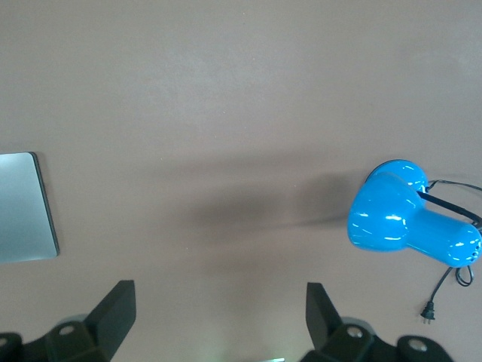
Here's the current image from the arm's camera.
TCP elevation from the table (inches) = 16.5
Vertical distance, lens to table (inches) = 22.3
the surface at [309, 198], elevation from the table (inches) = 0.0
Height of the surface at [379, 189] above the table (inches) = 8.3
